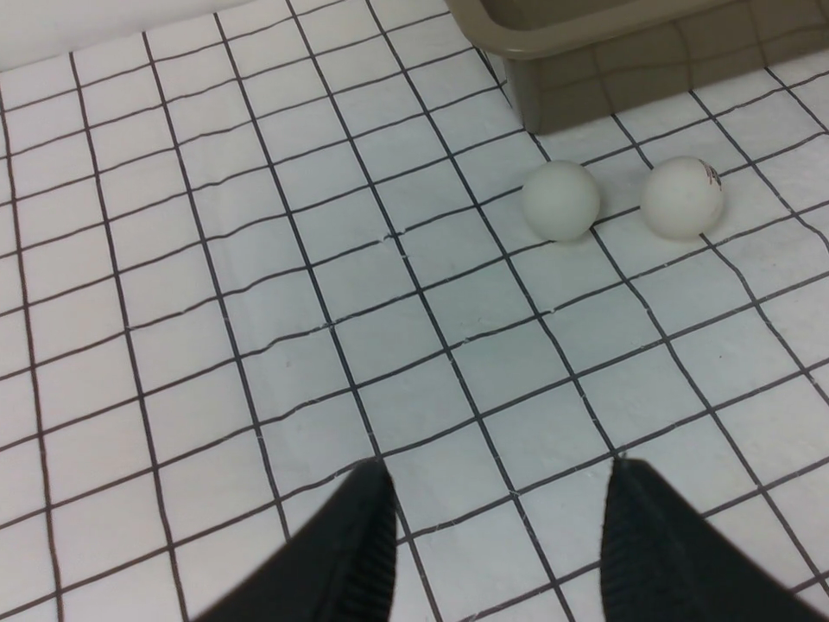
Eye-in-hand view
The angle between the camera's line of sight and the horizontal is 56 degrees.
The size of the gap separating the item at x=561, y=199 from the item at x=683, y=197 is 0.021 m.
